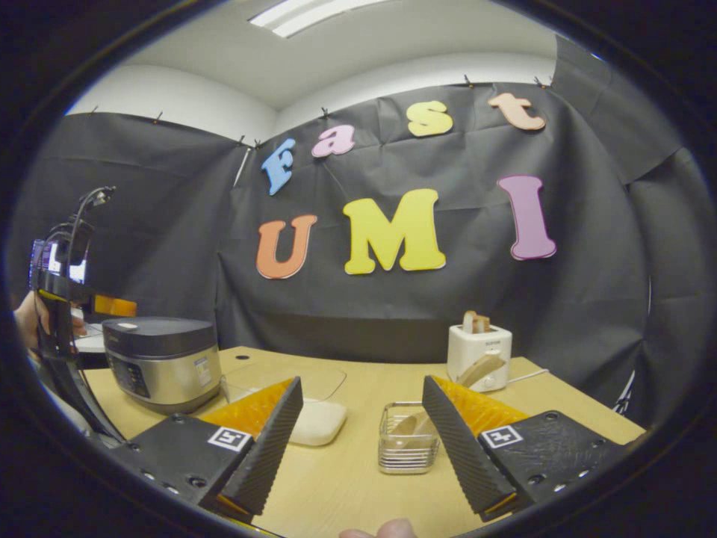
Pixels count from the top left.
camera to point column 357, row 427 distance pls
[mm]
Estimated at 355 mm.
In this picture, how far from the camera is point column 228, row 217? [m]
It's roughly 1.255 m from the lens.
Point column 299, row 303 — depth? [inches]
Close to 37.1 in.
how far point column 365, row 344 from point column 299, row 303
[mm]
My estimate is 326 mm.
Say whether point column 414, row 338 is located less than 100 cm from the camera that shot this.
yes
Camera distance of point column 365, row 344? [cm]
It's roughly 79.9 cm from the lens.
